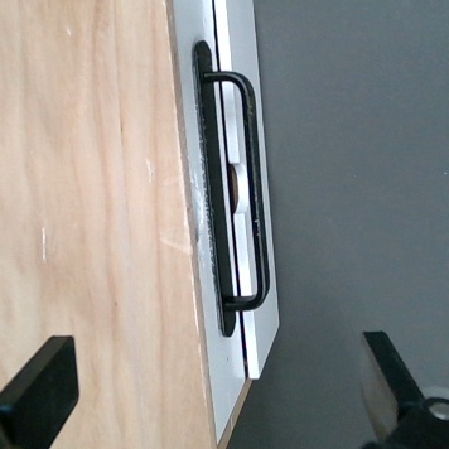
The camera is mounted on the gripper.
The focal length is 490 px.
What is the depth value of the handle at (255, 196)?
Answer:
346 mm
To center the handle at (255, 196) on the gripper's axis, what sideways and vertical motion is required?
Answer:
13 mm to the right; 35 mm up
